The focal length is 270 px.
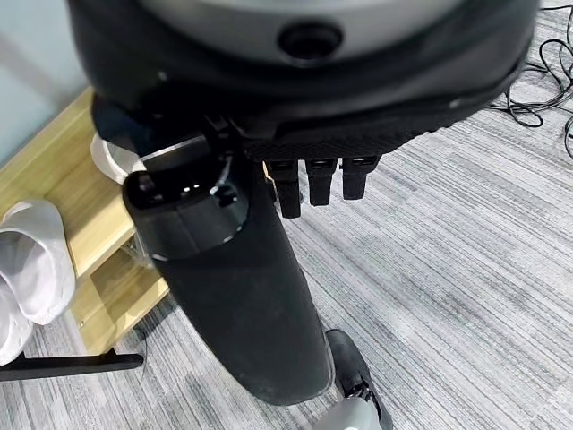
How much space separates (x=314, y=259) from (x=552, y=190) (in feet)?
1.633

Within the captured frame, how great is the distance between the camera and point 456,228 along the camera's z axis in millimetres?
564

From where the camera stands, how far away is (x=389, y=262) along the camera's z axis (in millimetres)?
575

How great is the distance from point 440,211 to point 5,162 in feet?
2.687

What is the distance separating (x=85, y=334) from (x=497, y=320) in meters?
0.811

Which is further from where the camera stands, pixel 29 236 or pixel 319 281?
pixel 319 281

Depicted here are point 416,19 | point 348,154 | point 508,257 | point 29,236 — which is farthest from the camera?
point 508,257

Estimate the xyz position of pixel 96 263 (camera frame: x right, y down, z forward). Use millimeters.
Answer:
(-283, 59, 401)

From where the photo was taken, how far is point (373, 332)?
1.747ft

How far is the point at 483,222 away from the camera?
0.554 meters

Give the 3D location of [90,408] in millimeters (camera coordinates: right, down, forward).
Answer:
(-452, 427, 618)

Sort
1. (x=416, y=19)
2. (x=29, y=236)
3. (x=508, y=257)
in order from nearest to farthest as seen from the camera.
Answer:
(x=416, y=19)
(x=29, y=236)
(x=508, y=257)

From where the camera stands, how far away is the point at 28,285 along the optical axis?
37.7 cm

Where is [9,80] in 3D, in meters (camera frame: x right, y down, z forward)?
(-0.422, -0.218, 0.401)

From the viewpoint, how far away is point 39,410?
650mm

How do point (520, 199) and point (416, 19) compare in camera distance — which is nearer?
point (416, 19)

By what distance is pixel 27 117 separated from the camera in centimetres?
44.1

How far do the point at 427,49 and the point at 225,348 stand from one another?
0.076 m

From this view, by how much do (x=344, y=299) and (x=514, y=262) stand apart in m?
0.328

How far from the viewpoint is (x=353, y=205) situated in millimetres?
645

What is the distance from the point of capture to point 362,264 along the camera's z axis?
0.587 m

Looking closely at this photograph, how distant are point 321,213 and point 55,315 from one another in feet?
1.698

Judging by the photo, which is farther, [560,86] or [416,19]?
[560,86]
